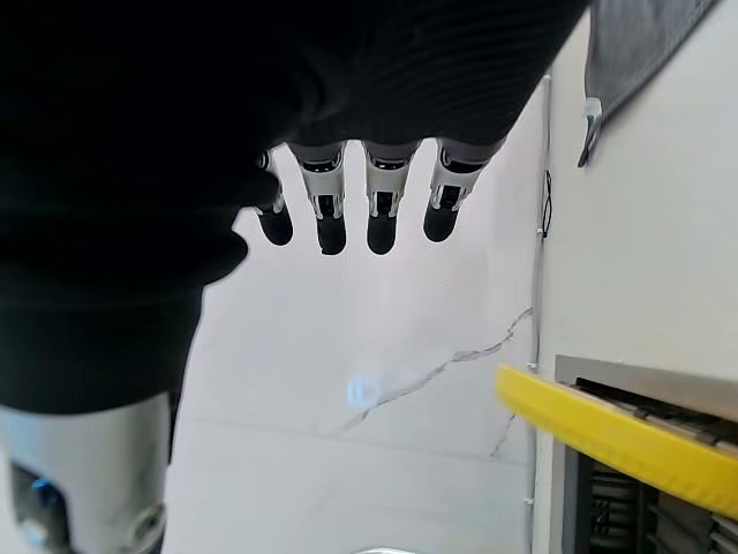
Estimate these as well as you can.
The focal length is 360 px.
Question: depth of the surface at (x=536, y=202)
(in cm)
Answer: 60 cm

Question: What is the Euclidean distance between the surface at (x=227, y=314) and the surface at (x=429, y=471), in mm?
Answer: 442 mm

